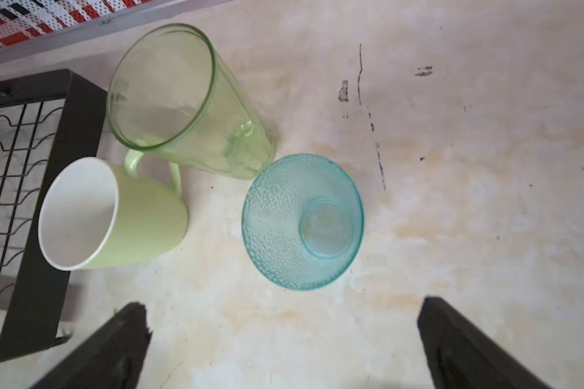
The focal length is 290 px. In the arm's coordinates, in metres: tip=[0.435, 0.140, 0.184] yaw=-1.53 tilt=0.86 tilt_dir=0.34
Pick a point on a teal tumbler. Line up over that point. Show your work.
Teal tumbler: pixel (302, 214)
Where the gripper would land: (347, 295)
Gap right in the image ≈ -0.038 m
Gap up in the image ≈ 0.067 m
Image right, in the arm's axes = (cos(yaw), sin(yaw)) = (cos(-1.53), sin(-1.53)) = (0.041, -0.999)
Image up, in the arm's axes = (-sin(yaw), cos(yaw)) = (0.999, 0.041)
Move = gap right × image right + gap up × image up = -0.038 × (0.041, -0.999) + 0.067 × (0.999, 0.041) = (0.065, 0.041) m
New position = tip + move = (0.435, 0.140) + (0.065, 0.041) = (0.500, 0.181) m
Distance to move = √(0.065² + 0.041²) = 0.077 m
Already lined up (within 0.02 m)? 0.077 ≥ 0.02, so no
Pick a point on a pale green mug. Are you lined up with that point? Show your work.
Pale green mug: pixel (104, 201)
Where the gripper would land: (347, 295)
Gap right in the image ≈ -0.213 m
Gap up in the image ≈ 0.074 m
Image right, in the arm's axes = (cos(yaw), sin(yaw)) = (cos(-1.53), sin(-1.53)) = (0.041, -0.999)
Image up, in the arm's axes = (-sin(yaw), cos(yaw)) = (0.999, 0.041)
Move = gap right × image right + gap up × image up = -0.213 × (0.041, -0.999) + 0.074 × (0.999, 0.041) = (0.065, 0.216) m
New position = tip + move = (0.435, 0.140) + (0.065, 0.216) = (0.500, 0.356) m
Distance to move = √(0.065² + 0.216²) = 0.226 m
Lined up (within 0.02 m)? 0.226 ≥ 0.02, so no
